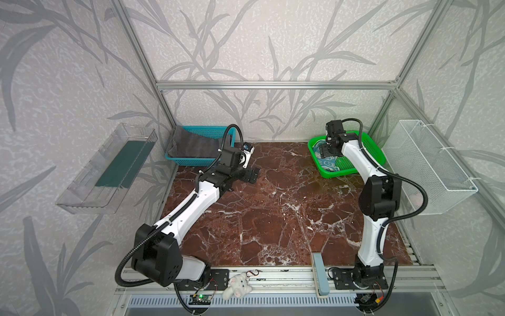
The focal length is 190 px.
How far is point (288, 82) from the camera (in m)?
0.973
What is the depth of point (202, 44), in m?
0.840
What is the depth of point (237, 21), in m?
0.782
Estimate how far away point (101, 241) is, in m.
0.677
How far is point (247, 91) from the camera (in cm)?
102.0
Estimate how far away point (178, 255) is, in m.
0.445
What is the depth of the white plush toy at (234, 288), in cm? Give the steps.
Actual size: about 9.8 cm
Endpoints: (222, 294), (247, 281)
Apparent size = sqrt((247 - 222)^2 + (294 - 281)^2) = 28 px
Distance from the camera = focal length * actual size / apparent size = 190 * 9.8 / 28 = 66.5 cm
